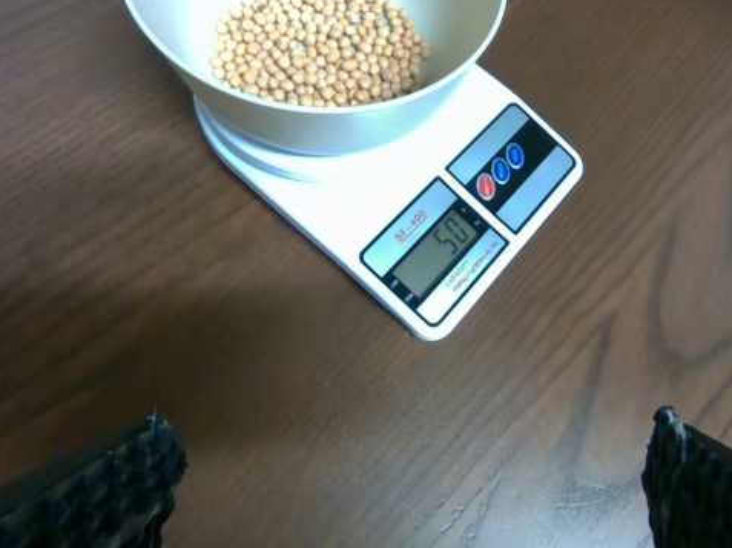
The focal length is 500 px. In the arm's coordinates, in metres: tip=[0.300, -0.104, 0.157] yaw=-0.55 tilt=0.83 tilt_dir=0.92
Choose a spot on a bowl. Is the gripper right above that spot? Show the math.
Bowl: pixel (456, 19)
Where the gripper would land: (376, 458)
Error right in the image ≈ 0.029 m
Error up in the image ≈ 0.211 m
Image right, in the arm's axes = (cos(yaw), sin(yaw)) = (cos(-0.55), sin(-0.55)) = (0.853, -0.523)
Image up, in the arm's axes = (-sin(yaw), cos(yaw)) = (0.523, 0.853)
Move = error right × image right + error up × image up = 0.029 × (0.853, -0.523) + 0.211 × (0.523, 0.853) = (0.135, 0.165) m
Goal = tip + move = (0.300, -0.104) + (0.135, 0.165) = (0.435, 0.061) m
Distance to move = √(0.135² + 0.165²) = 0.213 m
Lined up (within 0.02 m)? 0.213 ≥ 0.02, so no
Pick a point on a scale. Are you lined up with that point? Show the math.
Scale: pixel (422, 209)
Where the gripper would land: (376, 458)
Error right in the image ≈ 0.019 m
Error up in the image ≈ 0.128 m
Image right, in the arm's axes = (cos(yaw), sin(yaw)) = (cos(-0.55), sin(-0.55)) = (0.853, -0.523)
Image up, in the arm's axes = (-sin(yaw), cos(yaw)) = (0.523, 0.853)
Move = error right × image right + error up × image up = 0.019 × (0.853, -0.523) + 0.128 × (0.523, 0.853) = (0.083, 0.099) m
Goal = tip + move = (0.300, -0.104) + (0.083, 0.099) = (0.383, -0.005) m
Distance to move = √(0.083² + 0.099²) = 0.129 m
Lined up (within 0.02 m)? 0.129 ≥ 0.02, so no
